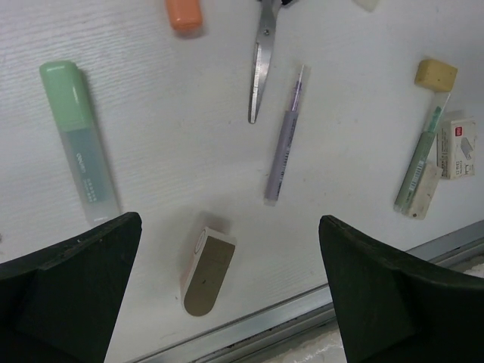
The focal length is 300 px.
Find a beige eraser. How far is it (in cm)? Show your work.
Pixel: (435, 76)
Opposite edges: (418, 70), (454, 82)
Apparent size = √((454 − 418)² + (82 − 70)²) = 38 px
True size ≈ 3.5 cm
Depth = focal length × true size ÷ apparent size = 300 × 3.5 ÷ 38 = 27.6 cm
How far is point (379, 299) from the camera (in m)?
0.086
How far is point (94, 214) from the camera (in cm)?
22.2
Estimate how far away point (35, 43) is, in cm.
20.1
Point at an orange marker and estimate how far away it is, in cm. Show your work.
Pixel: (184, 11)
Opposite edges: (169, 16), (202, 16)
Apparent size = 202 − 169 = 33 px
True size ≈ 2.3 cm
Depth = focal length × true size ÷ apparent size = 300 × 2.3 ÷ 33 = 20.9 cm
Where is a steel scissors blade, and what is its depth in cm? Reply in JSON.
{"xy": [266, 33], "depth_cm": 23.1}
